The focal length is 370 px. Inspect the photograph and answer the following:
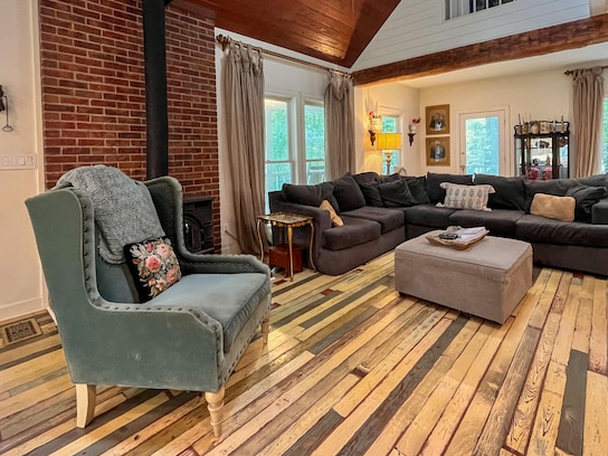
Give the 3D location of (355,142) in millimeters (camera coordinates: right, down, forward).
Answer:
(851, -1381, 5993)

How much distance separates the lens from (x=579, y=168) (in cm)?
591

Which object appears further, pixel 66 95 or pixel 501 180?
pixel 501 180

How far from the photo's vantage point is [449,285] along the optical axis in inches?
103

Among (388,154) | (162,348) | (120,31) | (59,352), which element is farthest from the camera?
(388,154)

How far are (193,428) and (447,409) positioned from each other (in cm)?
113

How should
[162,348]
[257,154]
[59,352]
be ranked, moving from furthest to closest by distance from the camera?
1. [257,154]
2. [59,352]
3. [162,348]

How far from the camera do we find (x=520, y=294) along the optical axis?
2664 mm

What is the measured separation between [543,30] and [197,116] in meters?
4.03

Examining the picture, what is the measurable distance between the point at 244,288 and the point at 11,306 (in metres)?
2.13

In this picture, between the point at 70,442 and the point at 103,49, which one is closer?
the point at 70,442

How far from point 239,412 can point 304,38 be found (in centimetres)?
457

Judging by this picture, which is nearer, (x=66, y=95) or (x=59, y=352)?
(x=59, y=352)

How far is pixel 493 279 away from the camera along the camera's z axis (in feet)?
7.81

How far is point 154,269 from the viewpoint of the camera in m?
1.95

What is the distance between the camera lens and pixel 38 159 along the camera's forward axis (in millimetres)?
2929

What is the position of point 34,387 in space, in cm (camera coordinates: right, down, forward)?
(-139, 82, 198)

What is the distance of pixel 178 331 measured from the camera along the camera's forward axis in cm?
152

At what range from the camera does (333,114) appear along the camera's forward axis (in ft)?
18.2

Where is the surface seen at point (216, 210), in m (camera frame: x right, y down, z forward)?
(-0.94, -0.18, 4.05)

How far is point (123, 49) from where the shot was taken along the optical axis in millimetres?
3286

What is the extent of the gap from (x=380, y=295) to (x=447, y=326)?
71 centimetres

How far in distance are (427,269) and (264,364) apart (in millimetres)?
1413
